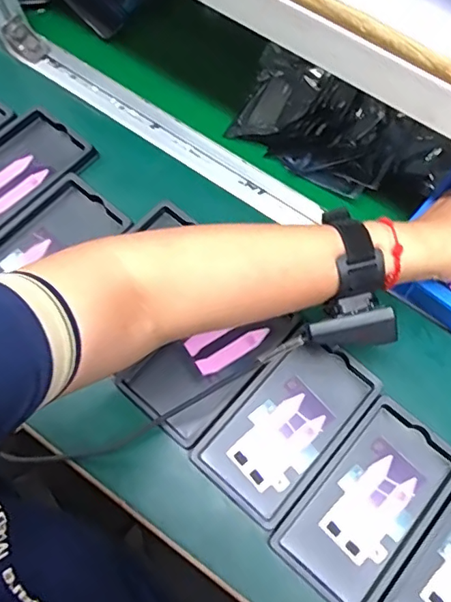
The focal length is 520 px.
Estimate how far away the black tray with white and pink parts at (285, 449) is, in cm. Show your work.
Endpoints: (354, 359), (228, 495)
Physical size ≈ 16.4 cm
Size in pixels = √((354 − 228)² + (495 − 359)²) = 185 px
Depth = focal length × physical size ÷ size in pixels = 520 × 16.4 ÷ 185 = 46.1 cm
